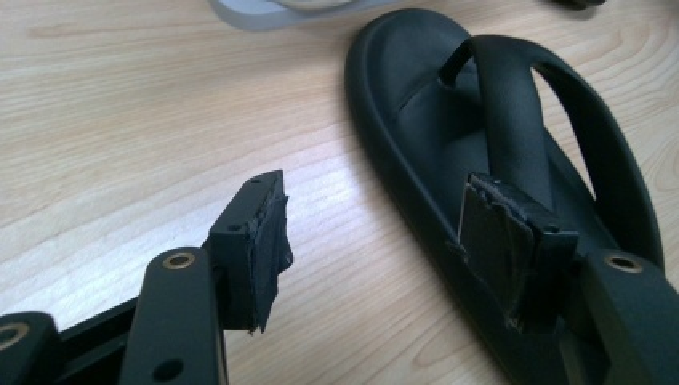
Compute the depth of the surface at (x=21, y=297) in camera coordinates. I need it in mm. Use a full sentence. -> From the viewpoint of this photo, the surface at (x=21, y=297) is 129 millimetres away.
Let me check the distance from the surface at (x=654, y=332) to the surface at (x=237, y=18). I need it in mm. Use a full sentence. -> A straight line from the surface at (x=654, y=332) to the surface at (x=237, y=18) would be 220 millimetres long.
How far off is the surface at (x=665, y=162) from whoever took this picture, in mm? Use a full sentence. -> Looking through the camera, the surface at (x=665, y=162) is about 266 millimetres away.
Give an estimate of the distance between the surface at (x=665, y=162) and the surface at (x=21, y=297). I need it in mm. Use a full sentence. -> The distance from the surface at (x=665, y=162) to the surface at (x=21, y=297) is 399 millimetres.
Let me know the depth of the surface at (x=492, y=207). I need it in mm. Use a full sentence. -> In camera coordinates, the surface at (x=492, y=207) has a depth of 89 millimetres.
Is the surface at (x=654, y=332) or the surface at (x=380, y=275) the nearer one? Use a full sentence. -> Between the surface at (x=654, y=332) and the surface at (x=380, y=275), the one that comes first in depth is the surface at (x=654, y=332).
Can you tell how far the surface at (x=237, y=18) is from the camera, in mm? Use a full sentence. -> From the viewpoint of this photo, the surface at (x=237, y=18) is 201 millimetres away.
